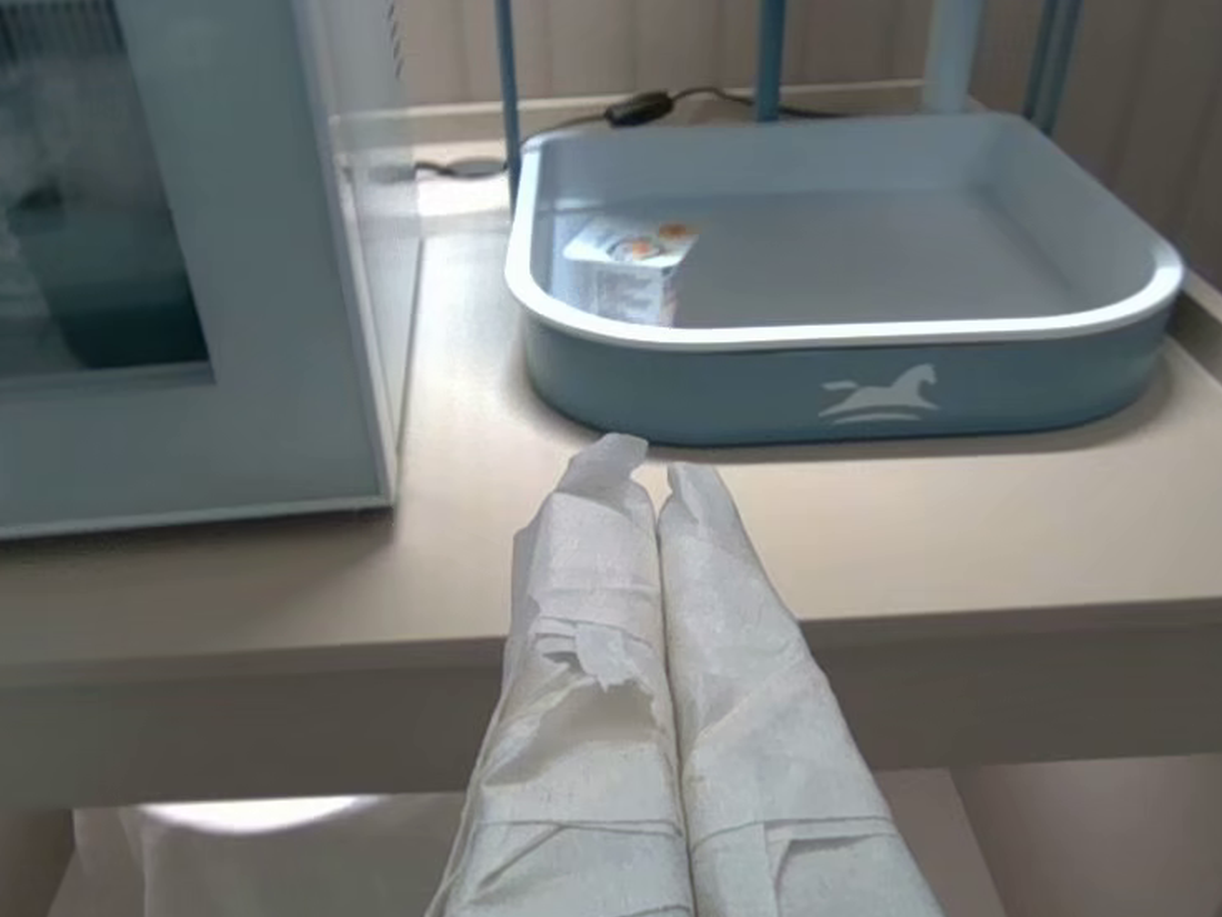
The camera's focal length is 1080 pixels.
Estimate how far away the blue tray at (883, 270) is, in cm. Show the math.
Real size ~ 34.6 cm
Endpoints: (507, 289), (1179, 256)
Size in the image = sqrt((1179 - 507)**2 + (289 - 256)**2) = 673 px
Distance from the camera = focal length * real size / size in the image = 1080 * 34.6 / 673 = 55.5 cm
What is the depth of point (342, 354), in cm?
43.9
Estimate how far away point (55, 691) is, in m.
0.447
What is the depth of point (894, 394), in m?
0.518
